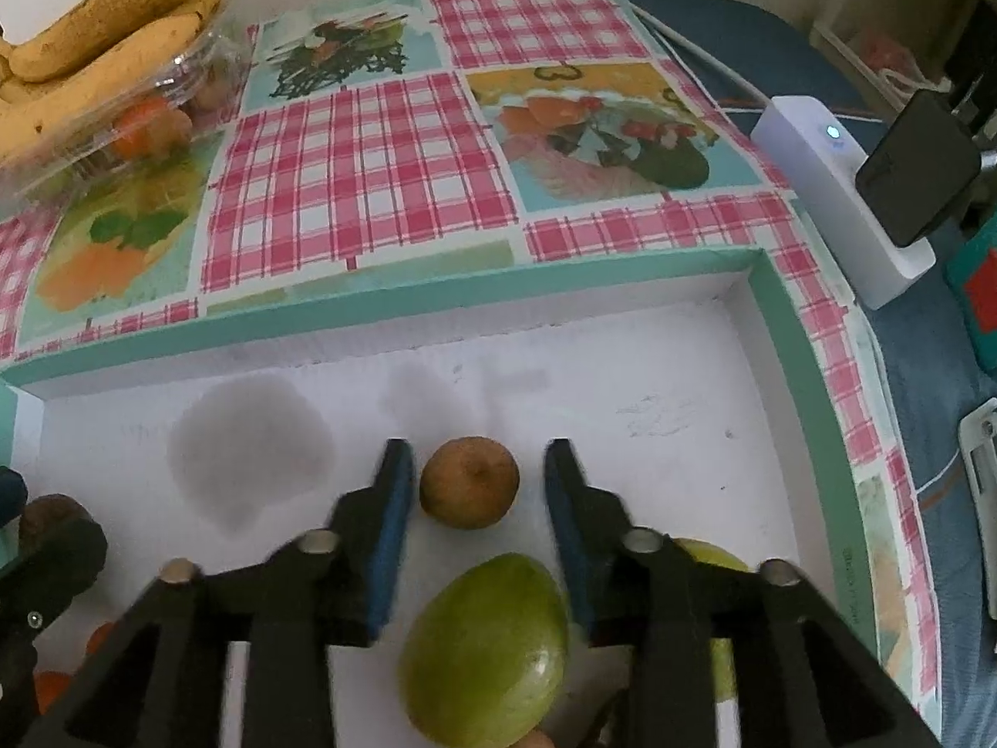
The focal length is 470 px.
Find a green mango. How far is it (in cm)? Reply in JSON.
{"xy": [486, 655], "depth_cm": 8.4}
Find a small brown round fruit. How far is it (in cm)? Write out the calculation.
Location: (469, 481)
Endpoints: (469, 436), (469, 530)
Size in the image = 530 - 436 = 94 px
Actual size: about 2.4 cm
Depth = focal length * actual size / size in the image = 470 * 2.4 / 94 = 12.0 cm
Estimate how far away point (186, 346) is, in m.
0.132
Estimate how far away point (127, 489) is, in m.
0.128
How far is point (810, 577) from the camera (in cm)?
11.1
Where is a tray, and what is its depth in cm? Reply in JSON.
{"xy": [631, 389], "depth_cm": 14.4}
